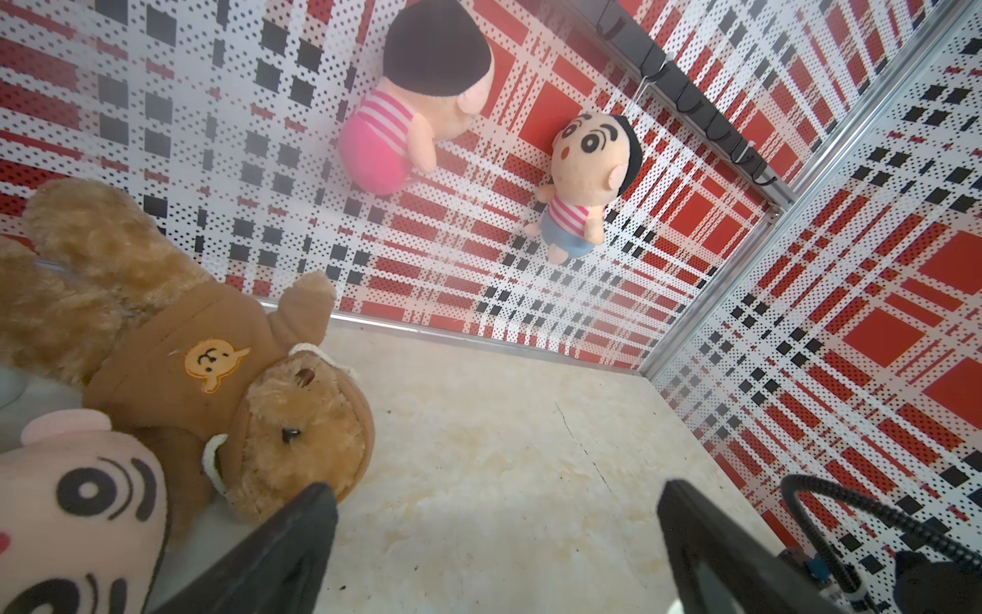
How far forward is the brown plush bear at pixel (206, 376), measured from the fingertips along where the gripper points, in cm? Answer: 13.9 cm
Would you say the brown plush bear at pixel (206, 376) is left or right of the gripper? Answer: left
